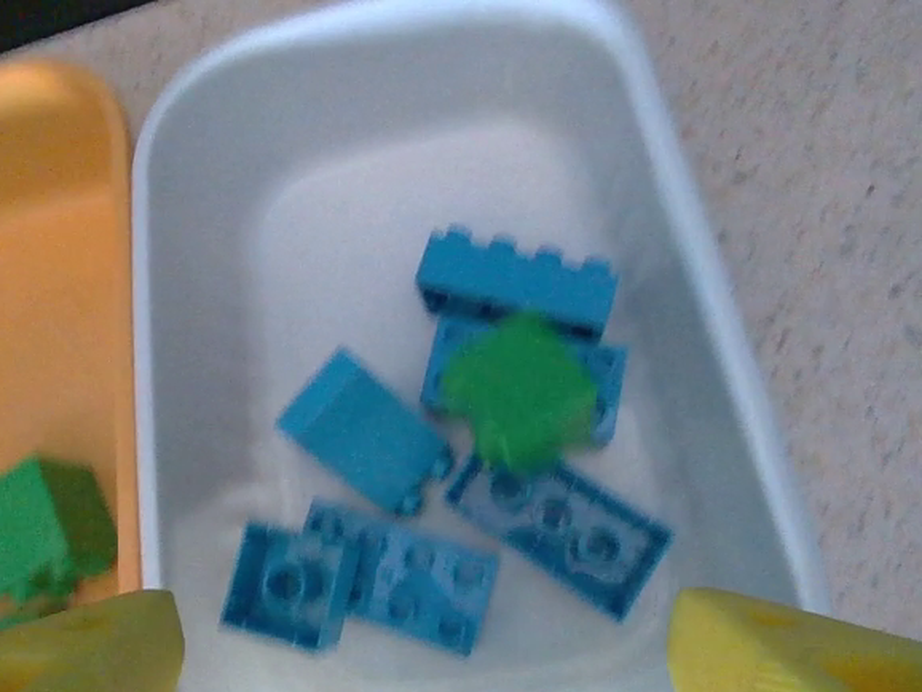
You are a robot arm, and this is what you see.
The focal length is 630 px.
Q1. Left of the end effector or right of it, where's the blurred green lego at (522, 391)?
Options: right | left
A1. right

Q2. How far does the hand have to reach forward to get level with the blurred green lego at (522, 391)?
Options: 14.3 centimeters | 9.9 centimeters | 6.8 centimeters
A2. 9.9 centimeters

